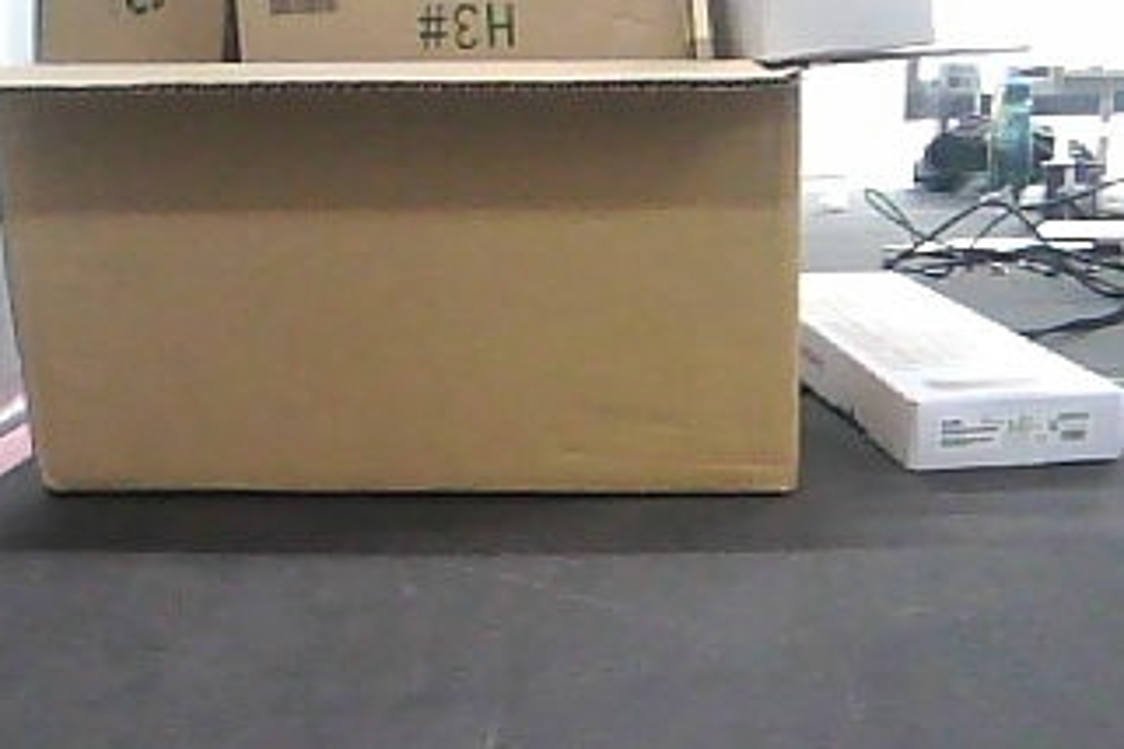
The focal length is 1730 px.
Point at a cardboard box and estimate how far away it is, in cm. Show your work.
Position in the image: (302, 278)
Endpoints: (8, 276), (796, 276)
Span in the image = 796 - 8 = 788 px
Actual span ≈ 44.4 cm
Distance from the camera = focal length · actual span / span in the image = 1730 · 44.4 / 788 = 97.5 cm
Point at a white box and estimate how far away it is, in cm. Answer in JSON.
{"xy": [950, 390], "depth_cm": 108.1}
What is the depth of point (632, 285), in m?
0.974
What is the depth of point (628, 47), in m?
0.959
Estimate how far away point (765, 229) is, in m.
0.963
